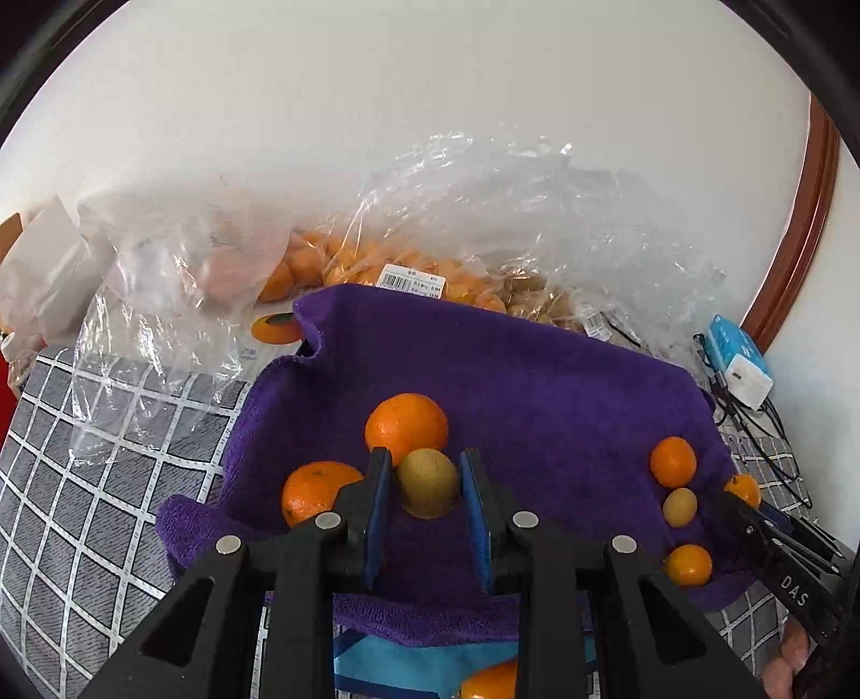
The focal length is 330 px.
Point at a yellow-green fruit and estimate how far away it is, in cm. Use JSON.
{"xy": [429, 483], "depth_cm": 10.2}
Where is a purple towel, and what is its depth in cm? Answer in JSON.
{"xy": [538, 387], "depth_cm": 24.0}
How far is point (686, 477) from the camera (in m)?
0.172
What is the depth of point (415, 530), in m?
0.151
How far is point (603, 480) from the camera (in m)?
0.185
